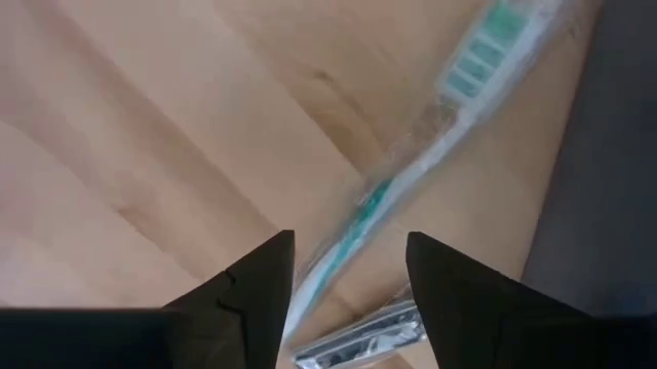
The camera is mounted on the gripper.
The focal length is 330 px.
To be level with the teal-and-white toothbrush at pixel column 412, row 167, the gripper must still advance 2.9 centimetres.
Seen from the wrist camera, the silvery packet at pixel column 359, row 336 is offset from the fingertips by 0.6 centimetres to the right.
The forward offset of the silvery packet at pixel column 359, row 336 from the gripper's fingertips along the approach axis is 3.1 centimetres.
